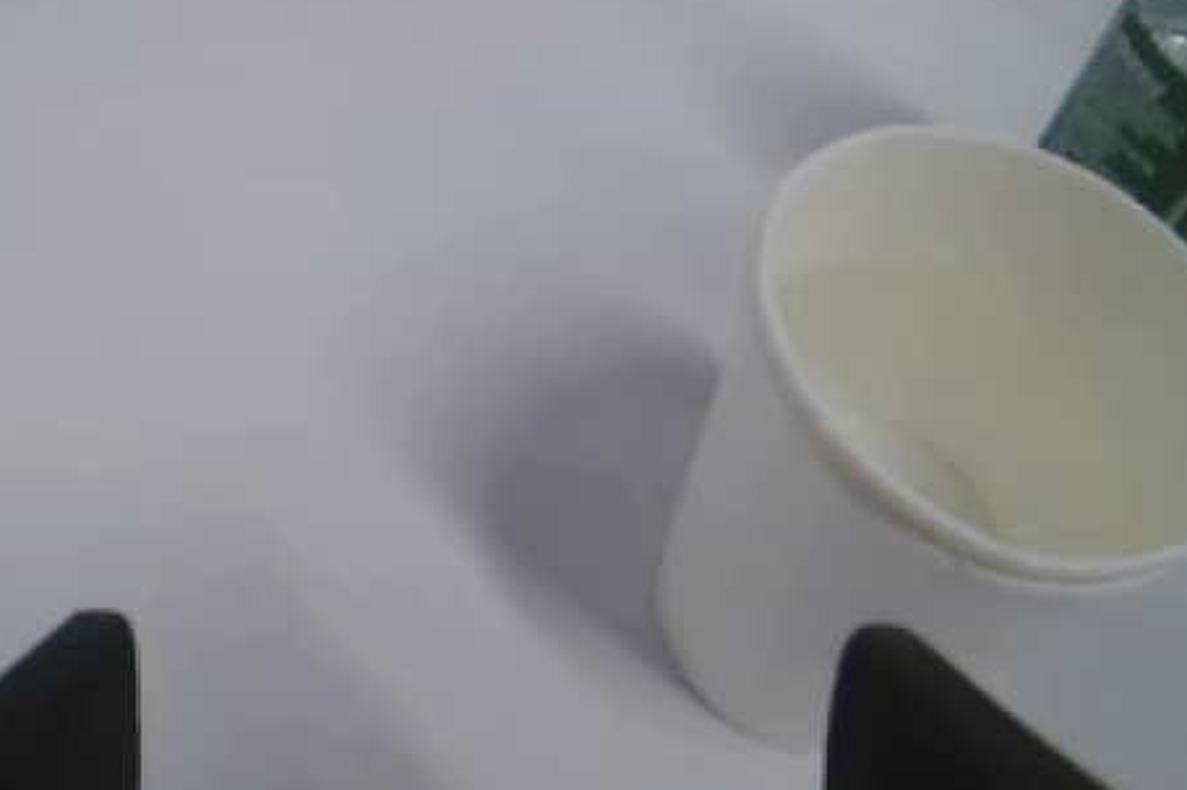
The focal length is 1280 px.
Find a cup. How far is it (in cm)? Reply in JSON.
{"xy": [987, 415], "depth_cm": 21.8}
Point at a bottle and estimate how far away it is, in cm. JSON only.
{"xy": [1185, 105], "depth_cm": 23.3}
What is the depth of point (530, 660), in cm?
22.8
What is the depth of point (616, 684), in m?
0.227
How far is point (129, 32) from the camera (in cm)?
32.2
